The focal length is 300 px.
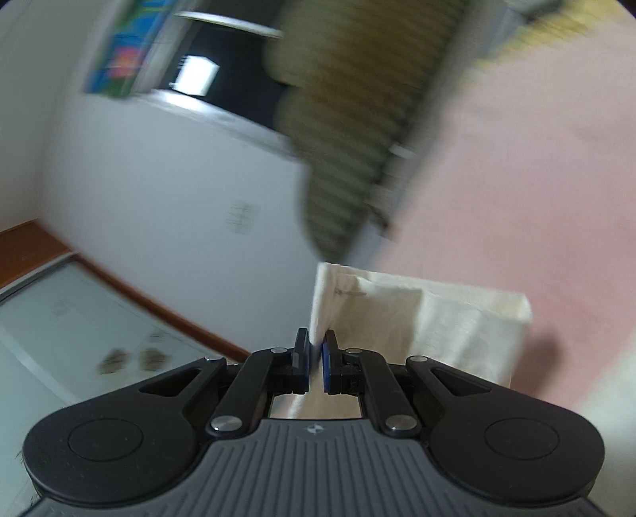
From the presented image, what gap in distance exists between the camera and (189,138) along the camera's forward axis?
1.340 meters

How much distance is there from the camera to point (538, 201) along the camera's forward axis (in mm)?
252

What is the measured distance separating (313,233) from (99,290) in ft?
4.795

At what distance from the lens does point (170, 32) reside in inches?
43.67

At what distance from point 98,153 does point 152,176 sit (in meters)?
0.495

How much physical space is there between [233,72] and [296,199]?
2.408 ft

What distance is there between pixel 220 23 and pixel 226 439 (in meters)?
1.676

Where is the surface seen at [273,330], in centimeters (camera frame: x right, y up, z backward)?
(-24.8, -36.5, -168.5)

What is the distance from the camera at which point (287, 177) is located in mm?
1353

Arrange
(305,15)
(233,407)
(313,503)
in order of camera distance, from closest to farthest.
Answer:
1. (313,503)
2. (233,407)
3. (305,15)

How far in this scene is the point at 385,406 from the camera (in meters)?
0.063

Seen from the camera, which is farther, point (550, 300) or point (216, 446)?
point (550, 300)

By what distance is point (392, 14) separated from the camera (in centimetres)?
91.1

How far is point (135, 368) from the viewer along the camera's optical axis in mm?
1308

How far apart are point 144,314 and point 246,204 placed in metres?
0.989

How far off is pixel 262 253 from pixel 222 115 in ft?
2.415

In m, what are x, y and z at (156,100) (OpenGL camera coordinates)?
(-0.870, 0.906, -1.276)

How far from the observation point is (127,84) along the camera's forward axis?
4.010 ft

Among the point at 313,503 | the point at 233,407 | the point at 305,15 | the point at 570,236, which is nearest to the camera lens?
the point at 313,503

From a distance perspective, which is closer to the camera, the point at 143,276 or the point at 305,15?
the point at 305,15

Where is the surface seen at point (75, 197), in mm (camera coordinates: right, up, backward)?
(-1658, 477, -1529)

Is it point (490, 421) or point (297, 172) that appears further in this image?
point (297, 172)

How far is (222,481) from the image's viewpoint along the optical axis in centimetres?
4.0
